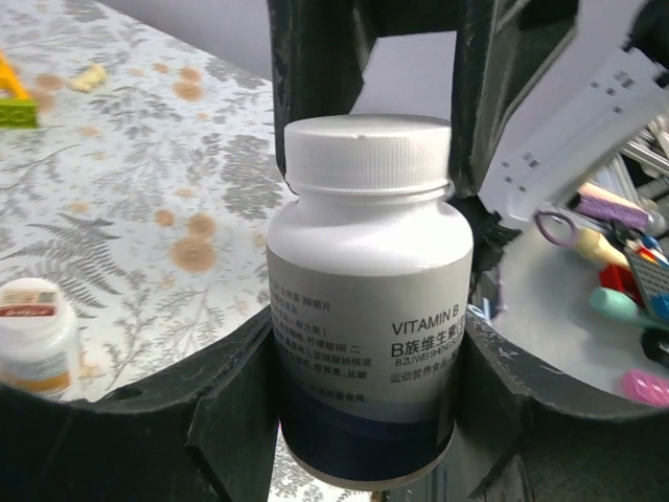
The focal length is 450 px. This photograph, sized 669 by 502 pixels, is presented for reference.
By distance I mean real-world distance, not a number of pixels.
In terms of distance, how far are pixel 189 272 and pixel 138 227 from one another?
0.243ft

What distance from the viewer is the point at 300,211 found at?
0.325 ft

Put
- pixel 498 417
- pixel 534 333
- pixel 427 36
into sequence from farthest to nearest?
pixel 427 36
pixel 534 333
pixel 498 417

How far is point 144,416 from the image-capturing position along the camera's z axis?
0.183 ft

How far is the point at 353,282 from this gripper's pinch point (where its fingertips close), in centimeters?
6.0

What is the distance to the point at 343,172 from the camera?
0.090 m

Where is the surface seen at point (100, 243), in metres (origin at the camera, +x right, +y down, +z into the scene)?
(-0.231, -0.008, 0.467)

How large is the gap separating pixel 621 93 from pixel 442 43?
15.01 inches

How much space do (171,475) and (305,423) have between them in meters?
0.050

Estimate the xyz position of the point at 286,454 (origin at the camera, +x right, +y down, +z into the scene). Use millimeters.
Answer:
(-42, 182, 405)

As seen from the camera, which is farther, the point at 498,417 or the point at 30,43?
the point at 30,43

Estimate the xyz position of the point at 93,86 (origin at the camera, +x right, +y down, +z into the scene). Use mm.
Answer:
(-301, -207, 592)

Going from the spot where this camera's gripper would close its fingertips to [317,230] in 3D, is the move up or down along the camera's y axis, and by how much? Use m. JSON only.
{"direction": "up", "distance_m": 0.025}

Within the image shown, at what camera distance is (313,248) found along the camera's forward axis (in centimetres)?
9.3

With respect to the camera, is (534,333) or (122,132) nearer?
(122,132)

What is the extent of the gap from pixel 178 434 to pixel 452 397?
7.2 centimetres

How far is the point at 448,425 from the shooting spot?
0.375 ft

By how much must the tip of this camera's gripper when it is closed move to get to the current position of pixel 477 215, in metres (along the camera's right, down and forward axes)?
(0.143, -0.058, 0.323)

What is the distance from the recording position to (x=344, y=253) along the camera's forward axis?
0.297 ft

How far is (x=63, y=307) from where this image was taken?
0.314 metres

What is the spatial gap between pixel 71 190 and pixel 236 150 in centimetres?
20.3

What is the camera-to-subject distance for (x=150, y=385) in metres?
0.081

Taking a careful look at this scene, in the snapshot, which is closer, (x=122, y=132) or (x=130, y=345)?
(x=130, y=345)

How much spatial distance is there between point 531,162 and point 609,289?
40.0cm

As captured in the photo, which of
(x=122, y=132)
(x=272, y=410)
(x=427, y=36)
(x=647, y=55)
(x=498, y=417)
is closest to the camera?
(x=498, y=417)

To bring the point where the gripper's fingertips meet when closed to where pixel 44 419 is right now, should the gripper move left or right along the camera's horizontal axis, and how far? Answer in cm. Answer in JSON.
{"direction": "left", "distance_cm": 3.8}

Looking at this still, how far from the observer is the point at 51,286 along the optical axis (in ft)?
1.031
